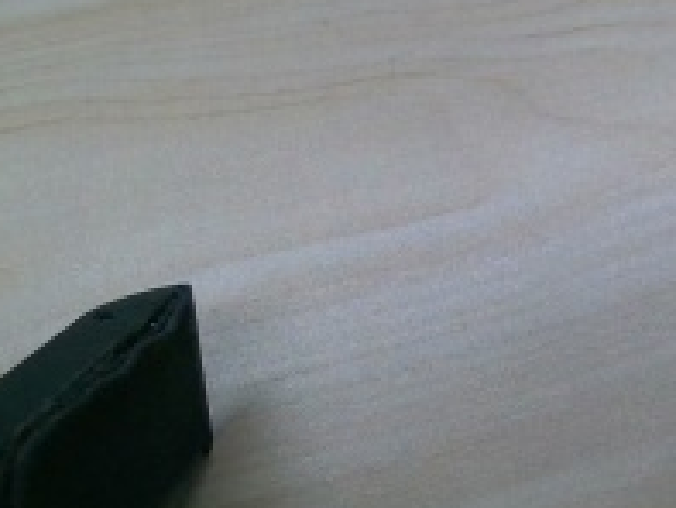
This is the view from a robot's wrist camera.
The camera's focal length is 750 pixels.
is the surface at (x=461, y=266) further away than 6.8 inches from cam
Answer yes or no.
No.
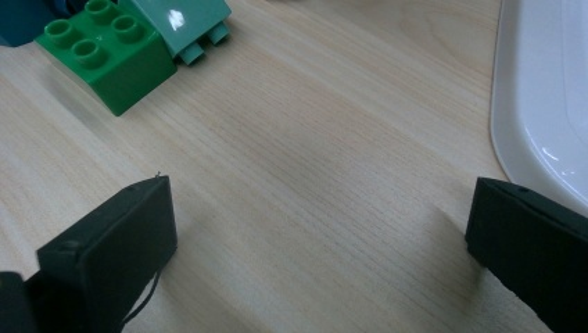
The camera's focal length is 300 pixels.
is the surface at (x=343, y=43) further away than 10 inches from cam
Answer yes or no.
No.
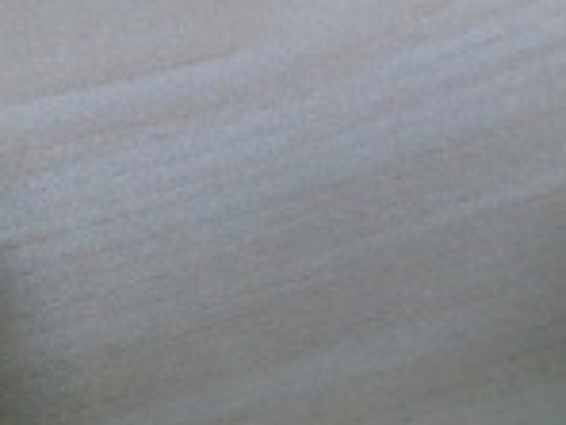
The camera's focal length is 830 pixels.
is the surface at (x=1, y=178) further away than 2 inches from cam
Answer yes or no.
Yes.
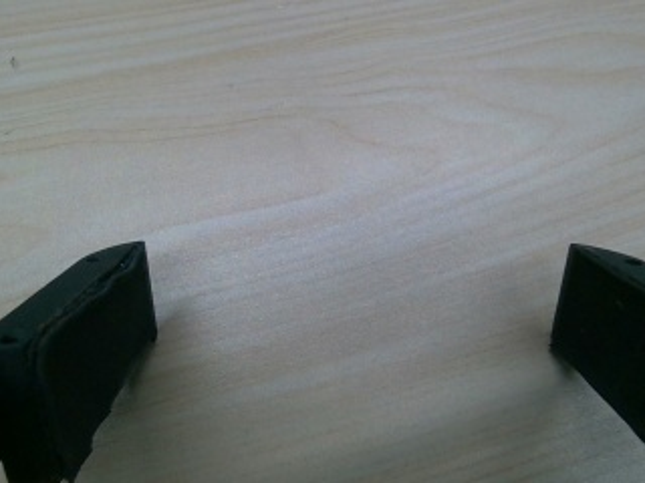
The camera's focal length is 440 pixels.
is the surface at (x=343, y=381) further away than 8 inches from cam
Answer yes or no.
No.
